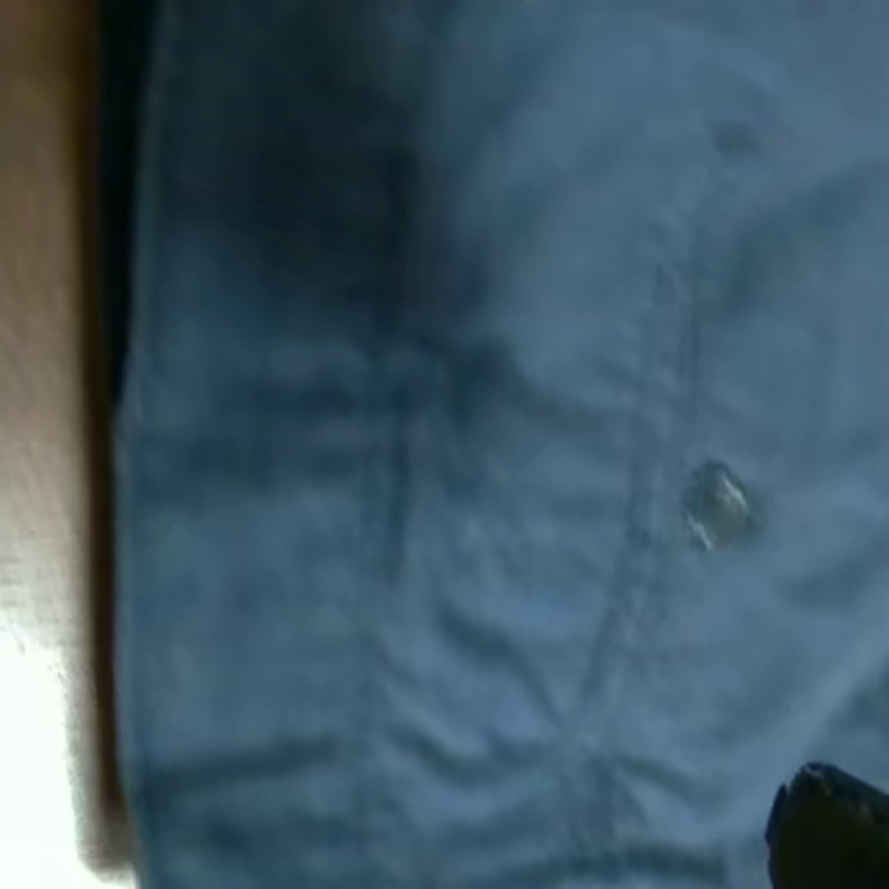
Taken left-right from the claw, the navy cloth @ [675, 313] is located 6.7 centimetres right.
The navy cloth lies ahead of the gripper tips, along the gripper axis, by 11.3 centimetres.
